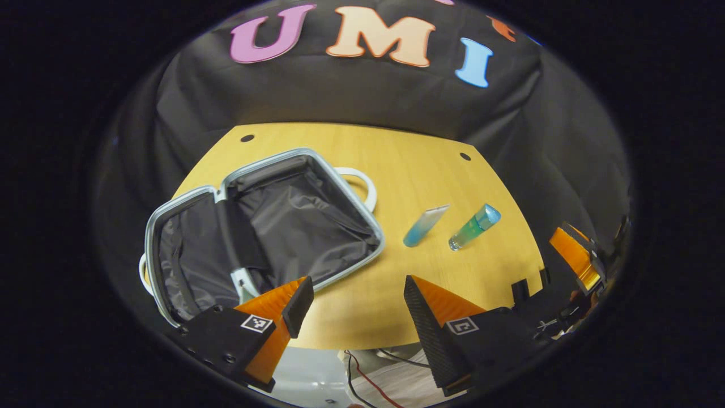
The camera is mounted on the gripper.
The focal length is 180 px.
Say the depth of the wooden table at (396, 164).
52.1cm
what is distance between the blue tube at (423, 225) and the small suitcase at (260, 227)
30.2cm
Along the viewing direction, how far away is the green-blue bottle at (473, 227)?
28.2cm
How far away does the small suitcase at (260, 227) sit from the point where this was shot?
31.3cm
